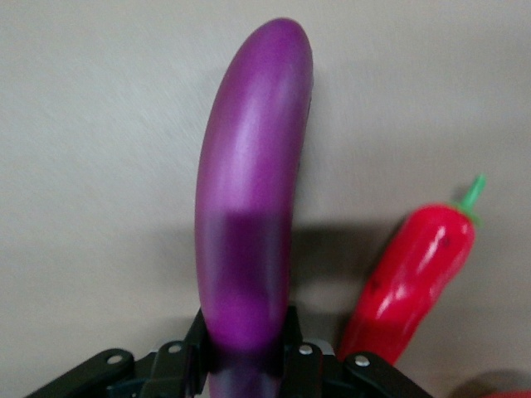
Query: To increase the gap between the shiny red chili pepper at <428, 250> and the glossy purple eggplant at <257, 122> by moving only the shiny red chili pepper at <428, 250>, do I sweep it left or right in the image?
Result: right
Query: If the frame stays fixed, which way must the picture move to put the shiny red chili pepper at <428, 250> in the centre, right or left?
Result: left
